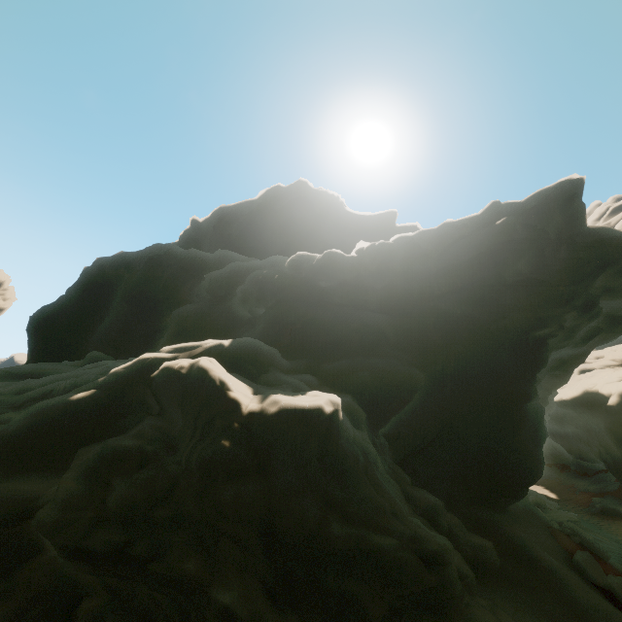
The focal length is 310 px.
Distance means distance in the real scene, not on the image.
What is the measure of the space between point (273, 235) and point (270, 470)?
4319 cm

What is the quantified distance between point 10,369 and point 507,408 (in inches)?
1037

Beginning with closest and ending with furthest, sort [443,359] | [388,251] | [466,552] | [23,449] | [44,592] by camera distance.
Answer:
[44,592] → [23,449] → [466,552] → [443,359] → [388,251]

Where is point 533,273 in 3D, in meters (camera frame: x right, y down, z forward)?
(10.81, -1.82, 15.13)

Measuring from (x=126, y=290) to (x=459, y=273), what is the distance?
25.4 metres

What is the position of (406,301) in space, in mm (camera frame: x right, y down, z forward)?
(5796, -559, 18828)

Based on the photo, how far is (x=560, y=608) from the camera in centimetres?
908

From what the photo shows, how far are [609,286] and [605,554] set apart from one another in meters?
11.3

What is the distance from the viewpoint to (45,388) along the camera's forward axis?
38.5 feet

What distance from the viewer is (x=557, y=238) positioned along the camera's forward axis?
15562mm

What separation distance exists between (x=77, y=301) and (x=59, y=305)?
1.95 metres

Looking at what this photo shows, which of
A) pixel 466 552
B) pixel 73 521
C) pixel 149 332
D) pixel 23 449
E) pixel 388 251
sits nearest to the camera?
pixel 73 521

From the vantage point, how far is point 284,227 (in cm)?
4669

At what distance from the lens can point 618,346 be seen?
3397 cm

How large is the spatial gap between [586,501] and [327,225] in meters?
43.9

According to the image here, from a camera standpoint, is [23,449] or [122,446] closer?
[122,446]

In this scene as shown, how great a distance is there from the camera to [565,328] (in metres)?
14.9

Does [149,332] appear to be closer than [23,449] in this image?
No

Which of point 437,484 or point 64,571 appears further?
point 437,484

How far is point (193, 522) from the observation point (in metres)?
6.37

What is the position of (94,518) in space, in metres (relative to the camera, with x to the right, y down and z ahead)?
(-4.50, 4.32, 6.47)

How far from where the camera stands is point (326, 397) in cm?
764

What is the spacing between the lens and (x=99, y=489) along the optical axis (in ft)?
23.2
